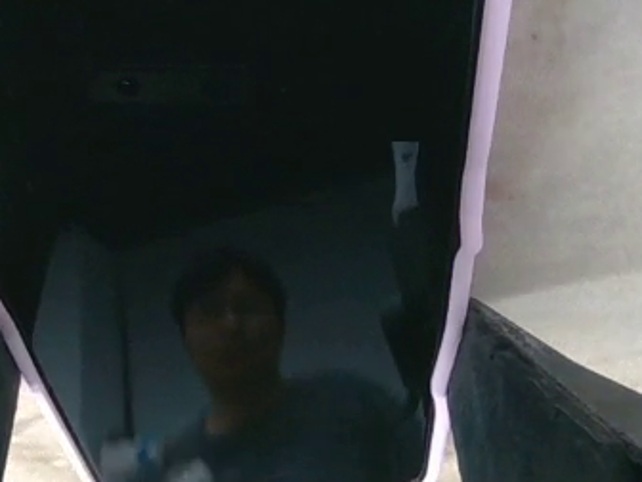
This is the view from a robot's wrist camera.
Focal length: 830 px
Between the pink phone case located at [495, 31] and the point at [266, 219], the one that lies farther from the camera is the point at [266, 219].
Between the point at [258, 10] and the point at [555, 209], the one that lies farther from the camera is the point at [555, 209].
Between the point at [226, 241] and the point at [339, 73], the one that lies farther from the camera is the point at [226, 241].
Between the point at [216, 138] and the point at [14, 400], the one that lies farther from the camera is the point at [14, 400].
The estimated depth of the cased phone located at [180, 127] from the camera is 10.0 centimeters.
As the crow flies, the cased phone located at [180, 127] to the pink phone case located at [495, 31] is 3.8 centimeters.
